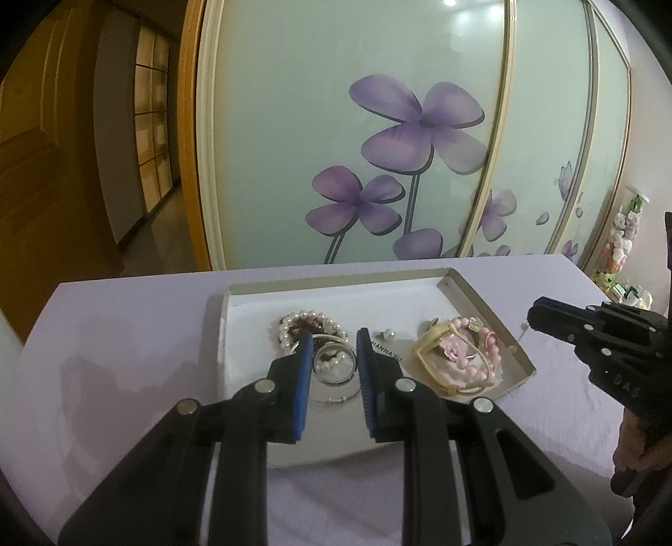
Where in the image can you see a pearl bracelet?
(311, 321)

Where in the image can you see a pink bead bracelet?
[475, 349]

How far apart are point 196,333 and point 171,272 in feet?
5.300

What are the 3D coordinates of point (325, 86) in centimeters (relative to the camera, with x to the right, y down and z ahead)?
(-2.1, -42.3, 47.1)

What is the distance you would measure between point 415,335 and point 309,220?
485 millimetres

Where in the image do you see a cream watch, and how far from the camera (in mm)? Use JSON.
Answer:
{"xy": [437, 340], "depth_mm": 234}

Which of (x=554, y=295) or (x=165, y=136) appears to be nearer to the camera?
(x=554, y=295)

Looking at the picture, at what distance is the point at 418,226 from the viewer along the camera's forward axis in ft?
2.527

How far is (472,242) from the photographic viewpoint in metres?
0.857

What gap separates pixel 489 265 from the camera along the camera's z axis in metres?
0.411

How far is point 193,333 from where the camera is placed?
0.238 meters

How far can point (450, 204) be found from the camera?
74.4 centimetres

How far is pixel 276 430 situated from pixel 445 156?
0.770 meters

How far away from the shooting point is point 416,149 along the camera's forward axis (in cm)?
61.3

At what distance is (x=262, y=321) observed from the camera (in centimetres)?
26.0

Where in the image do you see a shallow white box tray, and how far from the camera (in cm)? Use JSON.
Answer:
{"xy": [336, 296], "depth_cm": 30.1}

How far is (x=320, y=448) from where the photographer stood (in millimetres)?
163

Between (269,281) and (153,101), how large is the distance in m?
2.918

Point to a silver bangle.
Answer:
(334, 370)

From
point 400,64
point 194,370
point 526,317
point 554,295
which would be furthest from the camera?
point 400,64

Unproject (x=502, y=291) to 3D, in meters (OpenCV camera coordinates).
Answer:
(0.271, 0.028, 0.352)
